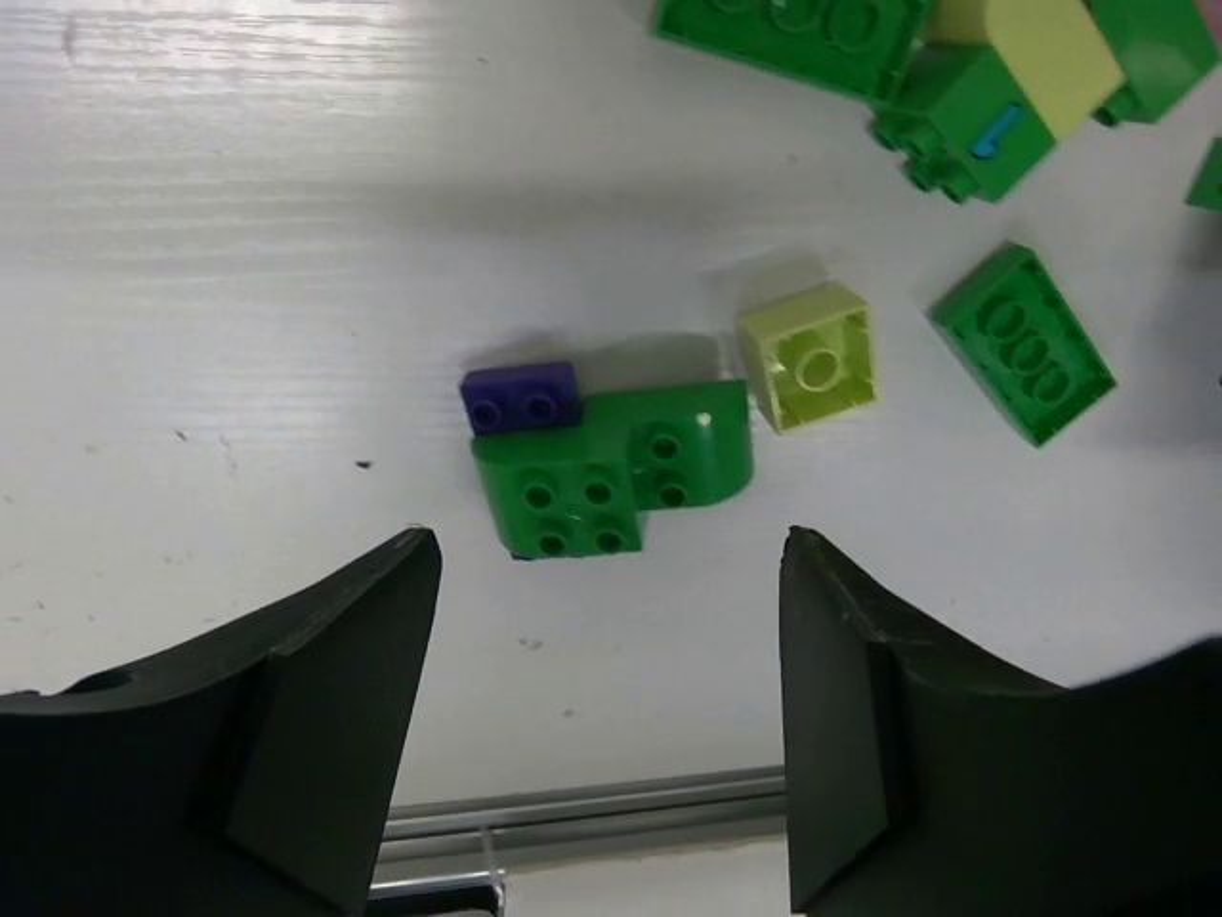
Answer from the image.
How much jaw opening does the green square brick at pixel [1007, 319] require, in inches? 1.3 inches
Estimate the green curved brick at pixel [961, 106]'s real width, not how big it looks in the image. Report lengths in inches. 1.5 inches
